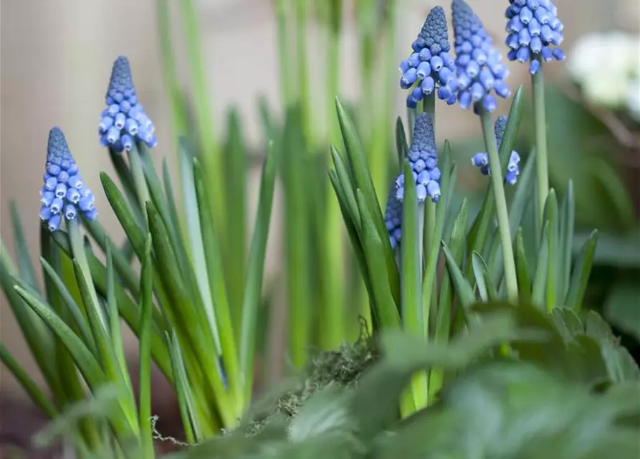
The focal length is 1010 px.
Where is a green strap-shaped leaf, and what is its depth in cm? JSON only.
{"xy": [256, 272], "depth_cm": 47.9}
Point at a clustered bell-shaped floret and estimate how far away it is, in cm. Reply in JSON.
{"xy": [63, 186], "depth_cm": 40.1}
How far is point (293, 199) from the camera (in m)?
0.578
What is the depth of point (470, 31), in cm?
37.5
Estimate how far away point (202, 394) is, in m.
0.464
